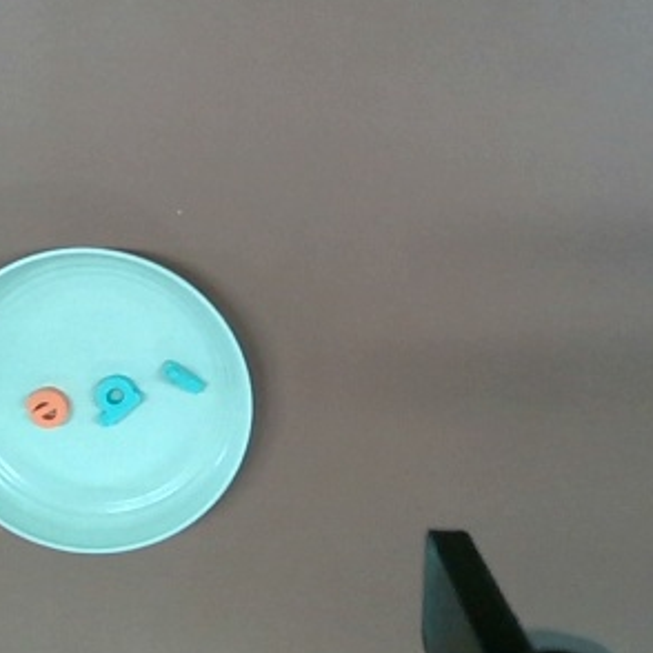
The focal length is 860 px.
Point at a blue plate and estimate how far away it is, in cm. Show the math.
Pixel: (63, 320)
Opposite edges: (91, 249), (91, 551)
Apparent size = 551 - 249 = 302 px
Physical size ≈ 19.4 cm
Depth = focal length × physical size / apparent size = 860 × 19.4 / 302 = 55.2 cm
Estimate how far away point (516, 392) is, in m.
0.542
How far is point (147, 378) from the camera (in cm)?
54.3
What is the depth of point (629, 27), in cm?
49.9
